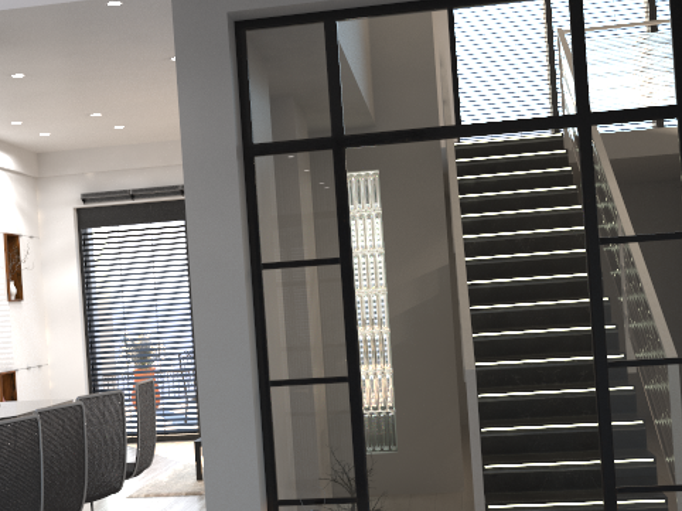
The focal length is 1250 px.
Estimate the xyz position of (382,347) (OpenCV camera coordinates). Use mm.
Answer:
(305, 685, 9384)

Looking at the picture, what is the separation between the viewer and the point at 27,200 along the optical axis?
13663 millimetres

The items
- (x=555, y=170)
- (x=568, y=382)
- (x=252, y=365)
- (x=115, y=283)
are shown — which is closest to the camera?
(x=252, y=365)

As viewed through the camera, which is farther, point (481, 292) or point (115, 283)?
point (115, 283)

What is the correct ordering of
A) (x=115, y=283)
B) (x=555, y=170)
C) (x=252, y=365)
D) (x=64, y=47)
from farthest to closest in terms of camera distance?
(x=115, y=283) → (x=555, y=170) → (x=64, y=47) → (x=252, y=365)

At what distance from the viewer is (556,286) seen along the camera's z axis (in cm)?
868

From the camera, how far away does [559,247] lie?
9267 mm

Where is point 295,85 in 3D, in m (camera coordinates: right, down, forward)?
(-0.20, -0.74, 5.52)

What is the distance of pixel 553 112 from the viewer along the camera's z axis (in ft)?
17.8

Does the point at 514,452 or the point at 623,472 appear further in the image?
the point at 514,452

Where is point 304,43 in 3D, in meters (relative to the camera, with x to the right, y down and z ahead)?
(-0.16, -0.92, 5.53)

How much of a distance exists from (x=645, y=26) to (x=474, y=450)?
2257mm

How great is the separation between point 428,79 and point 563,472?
8.30ft

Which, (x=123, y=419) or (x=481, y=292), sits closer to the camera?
(x=123, y=419)

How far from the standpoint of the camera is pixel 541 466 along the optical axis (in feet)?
22.7

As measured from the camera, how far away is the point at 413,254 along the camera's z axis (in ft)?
30.5

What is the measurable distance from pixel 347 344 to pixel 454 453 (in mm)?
3993

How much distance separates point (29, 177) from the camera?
45.2 ft

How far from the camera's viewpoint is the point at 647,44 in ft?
17.7

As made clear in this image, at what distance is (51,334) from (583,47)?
969 centimetres

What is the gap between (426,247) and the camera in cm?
929

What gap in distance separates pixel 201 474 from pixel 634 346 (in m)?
5.77

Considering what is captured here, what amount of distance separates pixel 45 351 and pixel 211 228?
9.07 meters
